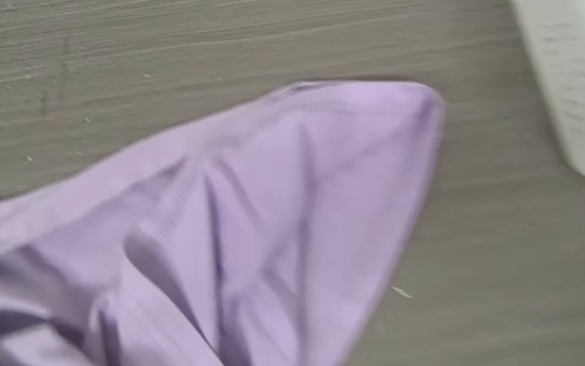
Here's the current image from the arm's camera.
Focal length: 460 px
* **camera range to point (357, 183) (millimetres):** 293
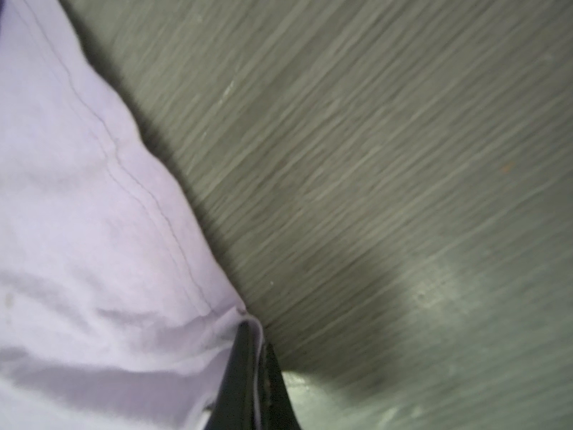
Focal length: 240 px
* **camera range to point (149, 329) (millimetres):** 96
